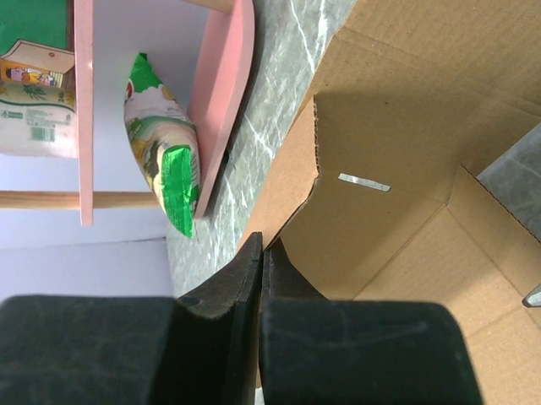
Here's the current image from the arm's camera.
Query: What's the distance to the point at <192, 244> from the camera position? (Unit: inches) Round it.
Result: 27 in
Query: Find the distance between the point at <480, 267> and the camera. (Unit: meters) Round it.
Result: 0.17 m
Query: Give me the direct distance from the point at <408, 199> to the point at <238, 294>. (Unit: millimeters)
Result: 129 mm
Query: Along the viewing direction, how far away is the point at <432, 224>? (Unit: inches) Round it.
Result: 7 in
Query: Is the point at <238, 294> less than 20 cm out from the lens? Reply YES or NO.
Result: YES
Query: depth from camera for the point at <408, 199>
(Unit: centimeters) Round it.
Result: 18 cm
